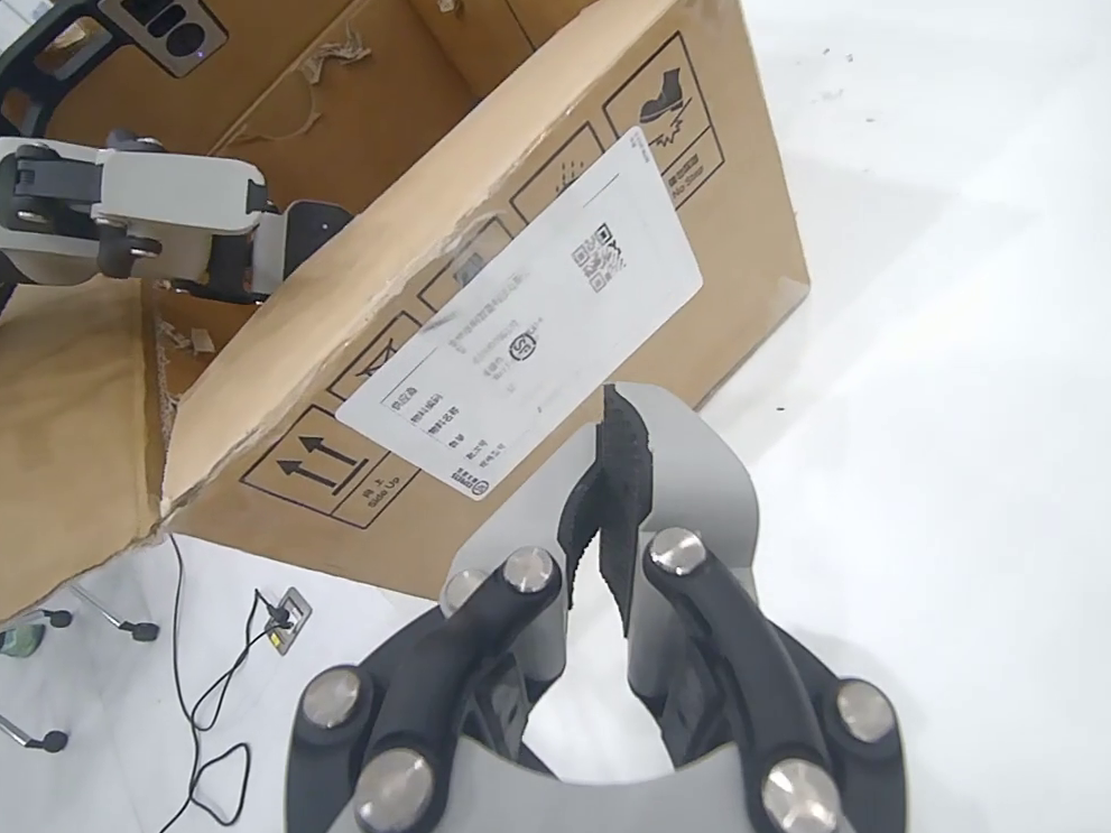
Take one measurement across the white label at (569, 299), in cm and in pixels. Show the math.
Real size ≈ 12.6 cm
Edges: (404, 459), (671, 202)
Size in pixels = sqrt((671 - 404)^2 + (459 - 202)^2) = 371 px
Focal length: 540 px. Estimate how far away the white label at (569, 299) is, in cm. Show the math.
Depth = focal length * real size / size in pixels = 540 * 12.6 / 371 = 18.3 cm
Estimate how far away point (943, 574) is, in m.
0.195
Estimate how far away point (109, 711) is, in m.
1.408
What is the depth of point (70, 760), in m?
1.409
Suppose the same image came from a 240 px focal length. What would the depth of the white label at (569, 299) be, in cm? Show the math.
Depth = focal length * real size / size in pixels = 240 * 12.6 / 371 = 8.2 cm
